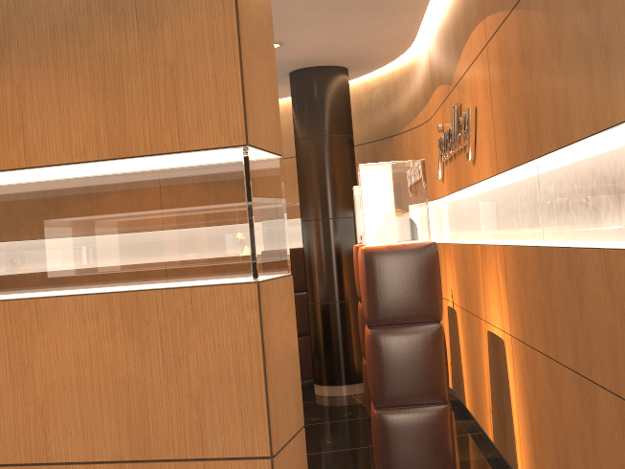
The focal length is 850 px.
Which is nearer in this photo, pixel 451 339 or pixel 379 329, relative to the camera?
pixel 379 329

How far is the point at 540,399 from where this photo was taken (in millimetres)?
4173

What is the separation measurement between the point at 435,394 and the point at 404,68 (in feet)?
14.3

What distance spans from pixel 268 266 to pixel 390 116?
21.4 ft

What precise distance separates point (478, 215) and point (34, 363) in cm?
359

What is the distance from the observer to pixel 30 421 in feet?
8.73

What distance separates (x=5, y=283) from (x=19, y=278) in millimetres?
53

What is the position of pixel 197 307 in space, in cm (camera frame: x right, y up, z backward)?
(-34, -22, -254)

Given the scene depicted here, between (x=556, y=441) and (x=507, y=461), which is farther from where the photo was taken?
(x=507, y=461)

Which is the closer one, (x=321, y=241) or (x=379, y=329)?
(x=379, y=329)

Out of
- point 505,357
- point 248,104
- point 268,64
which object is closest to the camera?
point 248,104

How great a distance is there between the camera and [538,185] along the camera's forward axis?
12.7 ft

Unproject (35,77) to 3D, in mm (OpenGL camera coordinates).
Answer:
(-858, 489, -2648)

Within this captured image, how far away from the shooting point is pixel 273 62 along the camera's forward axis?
2859mm

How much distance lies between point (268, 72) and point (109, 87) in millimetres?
518

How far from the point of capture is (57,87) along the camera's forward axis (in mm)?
2633

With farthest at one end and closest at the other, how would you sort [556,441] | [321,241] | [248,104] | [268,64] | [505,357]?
[321,241]
[505,357]
[556,441]
[268,64]
[248,104]

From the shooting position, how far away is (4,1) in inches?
105

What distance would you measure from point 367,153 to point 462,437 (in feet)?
12.9

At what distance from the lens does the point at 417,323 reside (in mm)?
5093

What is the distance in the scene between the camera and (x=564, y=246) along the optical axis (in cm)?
351

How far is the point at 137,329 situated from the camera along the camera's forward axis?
2581 mm

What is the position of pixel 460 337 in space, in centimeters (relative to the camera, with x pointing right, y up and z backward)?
(122, -84, -695)
